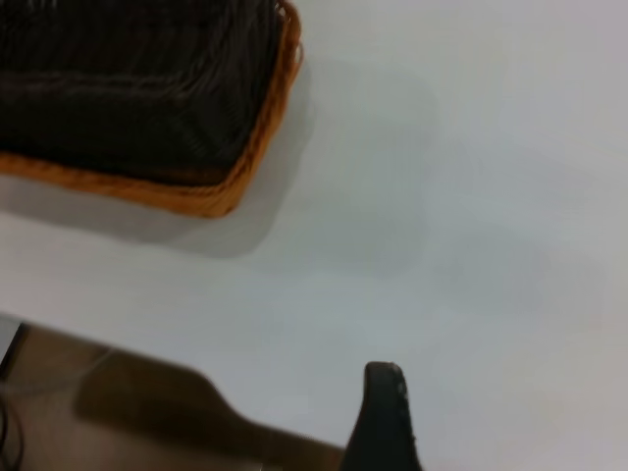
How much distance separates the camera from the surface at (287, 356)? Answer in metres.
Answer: Approx. 0.450 metres
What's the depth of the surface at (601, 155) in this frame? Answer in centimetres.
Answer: Approx. 50.3 centimetres
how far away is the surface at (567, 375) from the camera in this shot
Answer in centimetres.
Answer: Approx. 43.7 centimetres
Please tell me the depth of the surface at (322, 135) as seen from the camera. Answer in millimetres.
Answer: Approx. 521 millimetres
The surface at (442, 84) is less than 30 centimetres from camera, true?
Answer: No
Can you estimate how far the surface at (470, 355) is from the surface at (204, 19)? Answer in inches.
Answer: Approx. 14.5 inches
